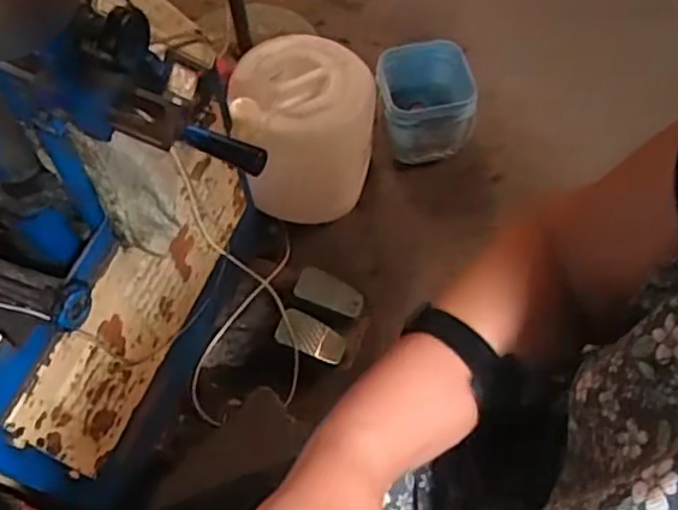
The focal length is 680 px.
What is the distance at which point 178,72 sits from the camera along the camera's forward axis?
937 mm

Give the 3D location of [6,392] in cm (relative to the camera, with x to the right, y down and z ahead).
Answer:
(-39.5, 16.3, 80.7)

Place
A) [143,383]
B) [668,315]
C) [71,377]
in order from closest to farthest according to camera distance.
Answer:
[668,315] → [71,377] → [143,383]

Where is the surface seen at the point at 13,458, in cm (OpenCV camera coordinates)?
(-41.5, 26.0, 86.7)

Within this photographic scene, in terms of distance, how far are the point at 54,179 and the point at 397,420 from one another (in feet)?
2.326

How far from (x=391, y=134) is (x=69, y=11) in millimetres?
906

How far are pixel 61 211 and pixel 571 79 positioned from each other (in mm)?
1527

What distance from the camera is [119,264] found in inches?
37.32

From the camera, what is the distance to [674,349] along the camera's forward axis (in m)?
0.277

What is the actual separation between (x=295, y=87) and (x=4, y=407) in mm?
850

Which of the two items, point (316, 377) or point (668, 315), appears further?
point (316, 377)

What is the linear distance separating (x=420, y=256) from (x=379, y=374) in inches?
49.68

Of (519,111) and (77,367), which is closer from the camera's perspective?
(77,367)

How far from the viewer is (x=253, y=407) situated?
1200mm

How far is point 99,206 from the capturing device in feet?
2.959

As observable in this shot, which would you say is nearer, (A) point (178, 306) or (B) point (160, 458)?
(A) point (178, 306)

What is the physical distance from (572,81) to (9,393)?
170.8 centimetres

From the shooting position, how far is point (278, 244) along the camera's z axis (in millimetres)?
1558

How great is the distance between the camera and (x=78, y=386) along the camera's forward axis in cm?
93.2

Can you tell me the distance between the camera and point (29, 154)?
81.6cm

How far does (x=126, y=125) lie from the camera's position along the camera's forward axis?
0.643 metres

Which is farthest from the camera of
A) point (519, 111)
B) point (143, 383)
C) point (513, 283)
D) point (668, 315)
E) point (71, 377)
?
point (519, 111)

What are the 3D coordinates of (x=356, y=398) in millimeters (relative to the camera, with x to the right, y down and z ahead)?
(9, 75, 357)
